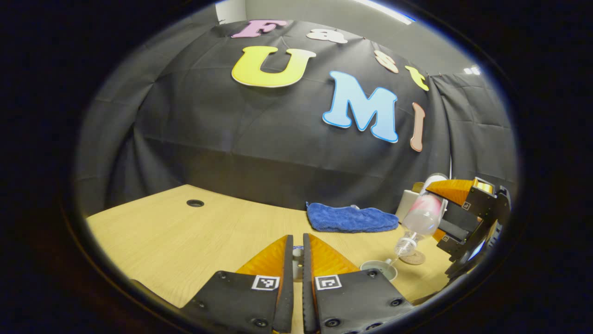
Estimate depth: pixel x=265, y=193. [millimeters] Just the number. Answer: 552
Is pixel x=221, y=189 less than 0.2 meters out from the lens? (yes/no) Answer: No.
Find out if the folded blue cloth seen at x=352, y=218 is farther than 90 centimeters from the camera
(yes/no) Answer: No.
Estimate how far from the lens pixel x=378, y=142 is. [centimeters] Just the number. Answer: 57.7
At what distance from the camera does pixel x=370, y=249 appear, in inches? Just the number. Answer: 12.1
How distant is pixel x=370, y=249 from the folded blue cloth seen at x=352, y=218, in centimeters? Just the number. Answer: 18.5
